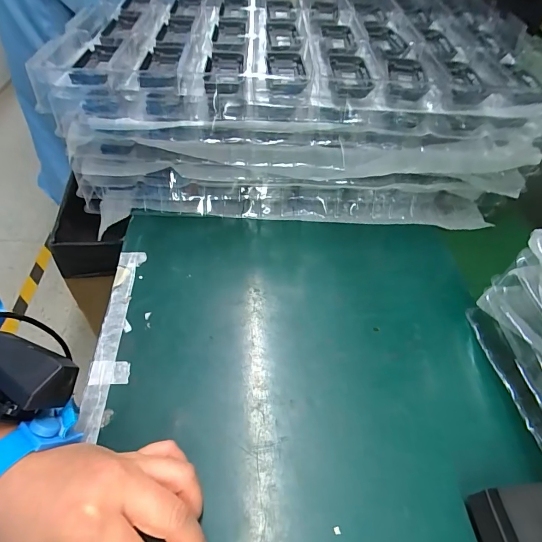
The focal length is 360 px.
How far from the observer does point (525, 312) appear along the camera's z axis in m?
0.283

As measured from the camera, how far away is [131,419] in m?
0.264

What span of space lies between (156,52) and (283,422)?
0.381 metres

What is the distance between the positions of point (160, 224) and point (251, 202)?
0.358 ft

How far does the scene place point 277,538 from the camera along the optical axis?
0.217 m

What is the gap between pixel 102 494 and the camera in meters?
0.180

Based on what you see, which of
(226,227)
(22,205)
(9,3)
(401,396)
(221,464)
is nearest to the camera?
(221,464)

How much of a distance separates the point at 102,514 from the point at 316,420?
6.05 inches

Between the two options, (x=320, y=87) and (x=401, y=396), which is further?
(x=320, y=87)

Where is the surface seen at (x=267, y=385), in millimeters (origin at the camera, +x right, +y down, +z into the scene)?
(-3, 94, 288)

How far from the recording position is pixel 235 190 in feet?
1.403

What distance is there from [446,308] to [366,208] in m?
0.151

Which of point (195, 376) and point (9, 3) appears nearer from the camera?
point (195, 376)

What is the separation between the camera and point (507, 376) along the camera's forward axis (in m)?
0.283

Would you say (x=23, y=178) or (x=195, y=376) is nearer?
(x=195, y=376)

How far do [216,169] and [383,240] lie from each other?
8.13 inches

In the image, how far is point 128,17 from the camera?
1.454 feet

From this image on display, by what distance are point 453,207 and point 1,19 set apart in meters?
1.015

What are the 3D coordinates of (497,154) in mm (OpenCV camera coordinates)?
(237, -121, 382)

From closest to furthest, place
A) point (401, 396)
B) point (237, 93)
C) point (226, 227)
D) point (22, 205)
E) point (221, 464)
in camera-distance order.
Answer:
point (221, 464)
point (401, 396)
point (237, 93)
point (226, 227)
point (22, 205)

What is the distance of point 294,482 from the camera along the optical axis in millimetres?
239

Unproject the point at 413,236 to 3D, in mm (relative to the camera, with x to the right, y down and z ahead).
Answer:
(169, -40, 429)

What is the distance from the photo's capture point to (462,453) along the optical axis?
9.96 inches
